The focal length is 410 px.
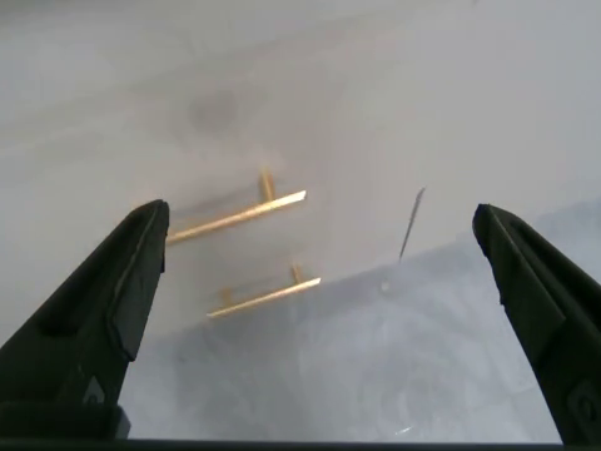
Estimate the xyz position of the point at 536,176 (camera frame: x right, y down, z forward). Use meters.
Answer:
(0.304, -0.064, 0.529)

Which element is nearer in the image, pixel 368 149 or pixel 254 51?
pixel 254 51

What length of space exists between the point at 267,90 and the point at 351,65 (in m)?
0.06

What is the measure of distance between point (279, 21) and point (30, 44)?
0.386ft

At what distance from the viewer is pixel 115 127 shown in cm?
23.2

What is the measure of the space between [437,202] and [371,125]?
0.21m

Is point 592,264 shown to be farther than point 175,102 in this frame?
Yes

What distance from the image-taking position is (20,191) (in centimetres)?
24.8

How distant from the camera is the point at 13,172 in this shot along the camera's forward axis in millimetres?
233

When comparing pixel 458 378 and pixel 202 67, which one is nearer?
pixel 202 67

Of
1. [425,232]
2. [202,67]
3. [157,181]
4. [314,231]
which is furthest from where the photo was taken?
[425,232]

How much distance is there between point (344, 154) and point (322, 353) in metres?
0.43

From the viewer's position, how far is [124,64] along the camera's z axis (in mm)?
201

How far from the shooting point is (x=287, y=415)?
2.106ft

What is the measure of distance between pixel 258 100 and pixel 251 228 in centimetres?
16.4

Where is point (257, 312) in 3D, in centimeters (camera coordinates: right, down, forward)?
(-7.8, 15.6, 72.8)

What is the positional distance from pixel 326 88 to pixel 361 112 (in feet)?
0.14

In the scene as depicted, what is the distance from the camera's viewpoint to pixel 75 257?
331mm

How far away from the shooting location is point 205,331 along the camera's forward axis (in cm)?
73.1

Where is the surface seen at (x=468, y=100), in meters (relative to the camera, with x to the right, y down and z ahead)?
(0.136, -0.101, 0.330)

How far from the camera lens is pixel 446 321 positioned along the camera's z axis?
0.67m

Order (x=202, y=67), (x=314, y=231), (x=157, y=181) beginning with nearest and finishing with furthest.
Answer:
(x=202, y=67)
(x=157, y=181)
(x=314, y=231)

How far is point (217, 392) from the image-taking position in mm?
674
